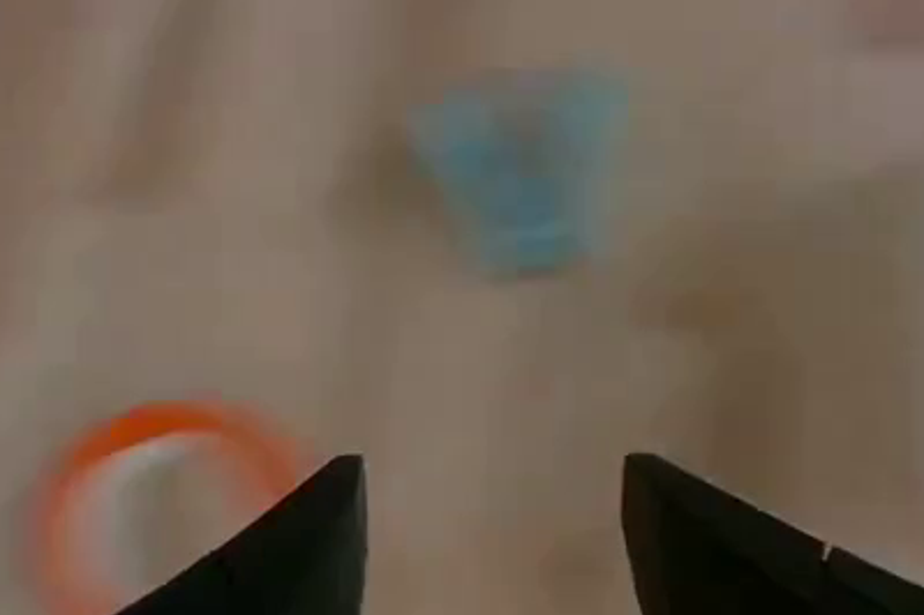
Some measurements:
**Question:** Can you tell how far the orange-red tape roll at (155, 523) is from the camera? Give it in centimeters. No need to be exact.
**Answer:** About 21 cm.

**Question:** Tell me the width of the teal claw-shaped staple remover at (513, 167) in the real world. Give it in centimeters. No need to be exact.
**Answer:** About 5 cm.

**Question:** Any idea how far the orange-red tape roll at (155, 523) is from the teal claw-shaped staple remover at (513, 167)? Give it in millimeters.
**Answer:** About 141 mm.

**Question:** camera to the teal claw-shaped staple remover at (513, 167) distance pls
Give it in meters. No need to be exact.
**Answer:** About 0.21 m.

